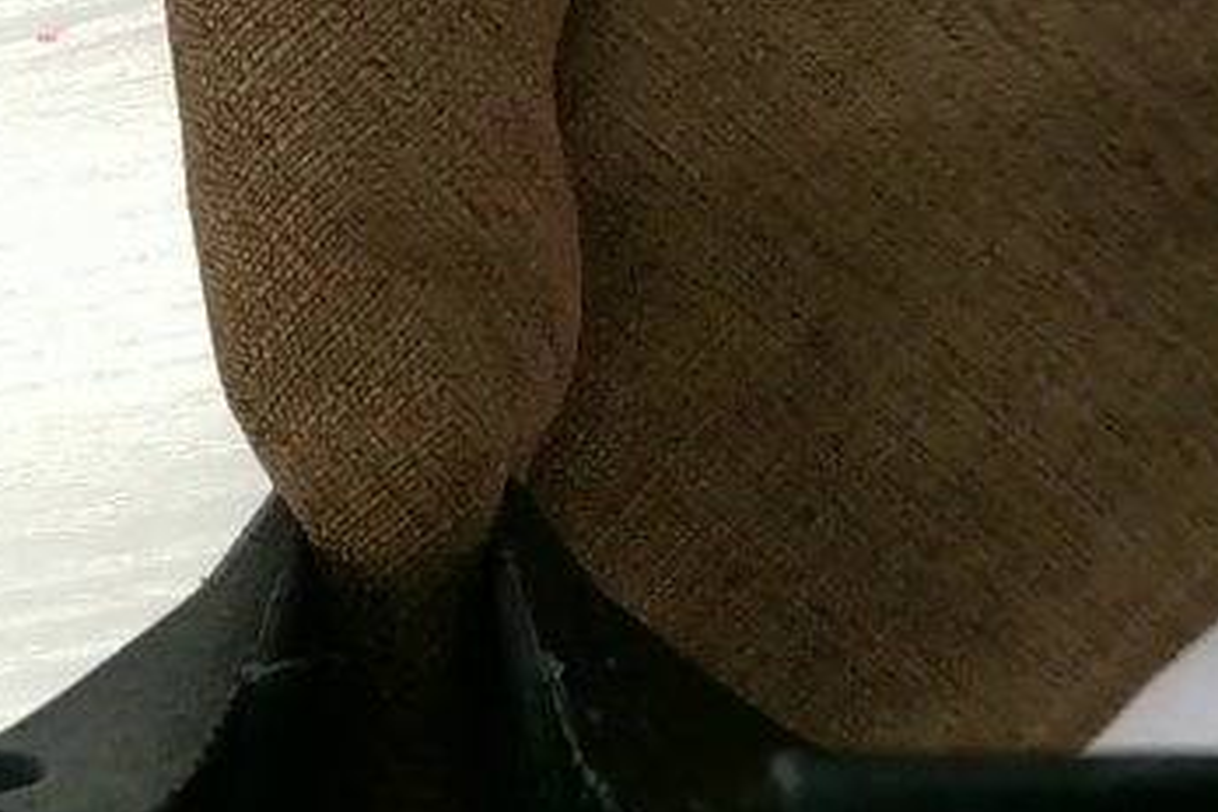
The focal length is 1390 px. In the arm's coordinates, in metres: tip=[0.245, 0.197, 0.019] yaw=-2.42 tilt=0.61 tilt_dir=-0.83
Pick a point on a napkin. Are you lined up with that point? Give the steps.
Napkin: at (953, 148)
Going straight down, the gripper lands at: (399, 515)
Gap right in the image ≈ 0.061 m
Gap up in the image ≈ 0.037 m
Image right, in the arm's axes = (cos(yaw), sin(yaw)) = (cos(-2.42), sin(-2.42)) = (-0.751, -0.661)
Image up, in the arm's axes = (-sin(yaw), cos(yaw)) = (0.661, -0.751)
Move = gap right * image right + gap up * image up = 0.061 * (-0.751, -0.661) + 0.037 * (0.661, -0.751) = (-0.021, -0.068) m
New position = tip + move = (0.245, 0.197) + (-0.021, -0.068) = (0.224, 0.129) m
Length of the move = sqrt((-0.021)^2 + (-0.068)^2) = 0.071 m
Lined up (within 0.02 m)? 0.071 >= 0.02, so no
